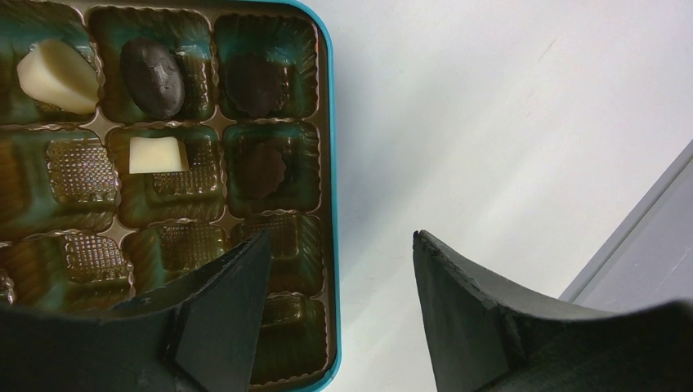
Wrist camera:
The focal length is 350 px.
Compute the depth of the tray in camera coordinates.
~15.3 cm
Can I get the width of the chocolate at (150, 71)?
~2.3 cm
